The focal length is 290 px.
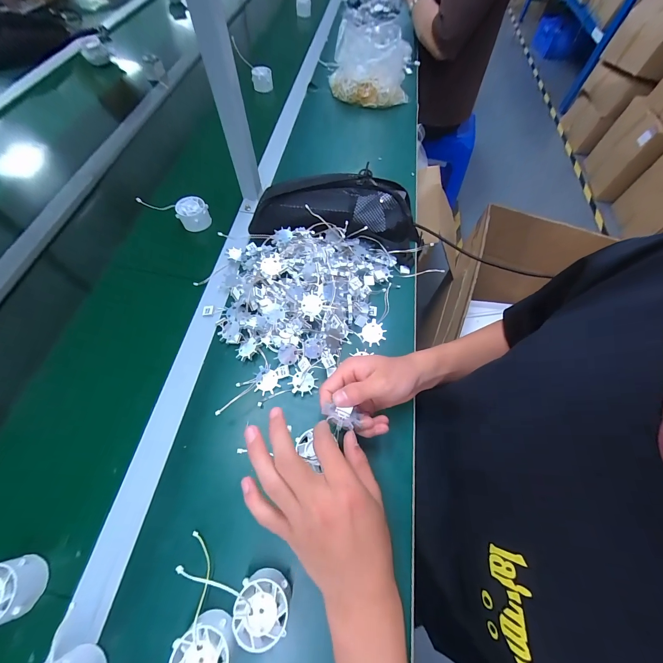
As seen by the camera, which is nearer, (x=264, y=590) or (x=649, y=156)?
(x=264, y=590)

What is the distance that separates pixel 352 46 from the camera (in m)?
0.662

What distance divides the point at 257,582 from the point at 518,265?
1.031 m

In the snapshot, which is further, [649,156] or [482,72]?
[649,156]

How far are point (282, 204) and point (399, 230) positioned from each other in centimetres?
20.4

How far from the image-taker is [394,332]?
0.434m

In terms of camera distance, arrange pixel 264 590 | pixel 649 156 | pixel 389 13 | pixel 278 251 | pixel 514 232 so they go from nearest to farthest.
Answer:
pixel 264 590, pixel 278 251, pixel 514 232, pixel 389 13, pixel 649 156

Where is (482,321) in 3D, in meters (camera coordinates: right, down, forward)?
(0.519, -0.035, 0.989)

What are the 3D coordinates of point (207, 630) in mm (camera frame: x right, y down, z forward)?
(-110, 266, 255)

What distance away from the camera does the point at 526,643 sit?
18.2 centimetres

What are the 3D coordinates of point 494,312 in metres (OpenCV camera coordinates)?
(0.562, -0.064, 0.987)

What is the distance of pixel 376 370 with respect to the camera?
1.005 ft

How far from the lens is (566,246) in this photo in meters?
0.862

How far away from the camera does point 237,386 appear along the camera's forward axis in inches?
15.16

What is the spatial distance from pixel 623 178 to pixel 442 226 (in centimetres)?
99.5

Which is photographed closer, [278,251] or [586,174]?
[278,251]

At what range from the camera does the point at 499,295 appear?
3.473ft

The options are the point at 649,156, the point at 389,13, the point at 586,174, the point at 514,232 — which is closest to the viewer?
the point at 514,232

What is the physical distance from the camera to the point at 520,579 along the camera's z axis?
0.192 m

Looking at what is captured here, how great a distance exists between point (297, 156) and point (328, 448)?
0.916 m

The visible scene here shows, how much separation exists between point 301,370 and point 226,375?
0.104 meters

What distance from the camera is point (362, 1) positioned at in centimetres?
104.8

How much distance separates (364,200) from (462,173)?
1.222 m
